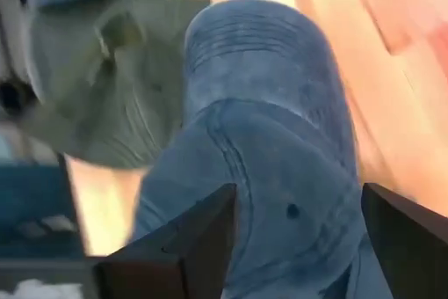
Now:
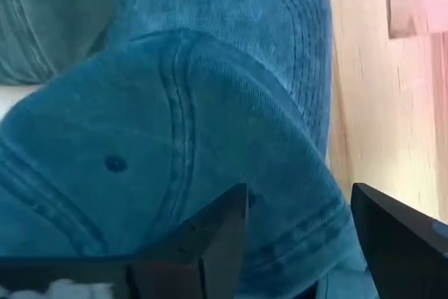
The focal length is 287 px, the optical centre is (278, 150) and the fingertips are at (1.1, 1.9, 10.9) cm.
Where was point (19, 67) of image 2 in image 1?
[143, 153]
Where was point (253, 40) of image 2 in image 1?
[265, 89]
